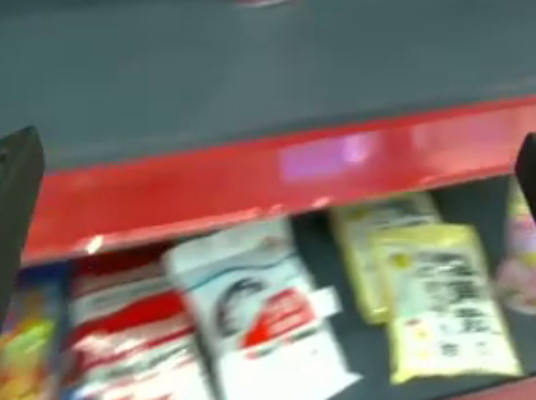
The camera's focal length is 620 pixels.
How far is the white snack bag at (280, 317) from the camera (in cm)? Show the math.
True size ≈ 14.7 cm
Edges: (208, 345), (333, 297)
Size in the image = sqrt((333 - 208)^2 + (345 - 297)^2) = 134 px
Distance = focal length * true size / size in the image = 620 * 14.7 / 134 = 68.0 cm
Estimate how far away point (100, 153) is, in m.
0.296
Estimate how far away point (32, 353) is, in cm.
63.6
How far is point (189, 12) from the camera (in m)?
0.388
